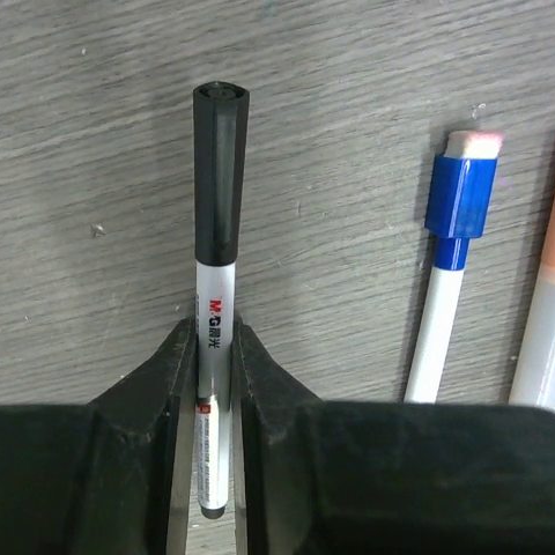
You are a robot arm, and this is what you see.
Input: Along the gripper's axis, how far is the black pen cap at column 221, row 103 ahead of the jaws?
Output: 0.6 centimeters
Input: My fingers vs the black pen cap: how far apart, left to right?
Output: 0.3 centimeters to the right
